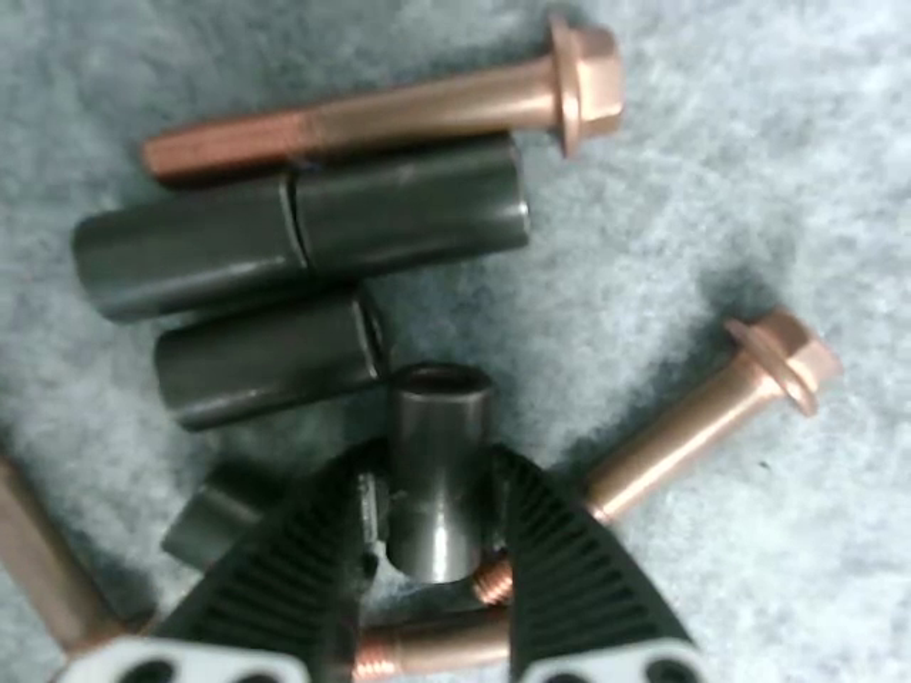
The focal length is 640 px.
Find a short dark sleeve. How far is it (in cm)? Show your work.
Position in the image: (434, 450)
Opposite edges: (443, 363), (443, 582)
Size in the image = 582 − 363 = 219 px
Real size ≈ 3.6 cm
Depth = focal length × real size / size in the image = 640 × 3.6 / 219 = 10.5 cm
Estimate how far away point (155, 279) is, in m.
0.09
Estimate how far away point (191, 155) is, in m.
0.10
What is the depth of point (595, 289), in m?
0.11
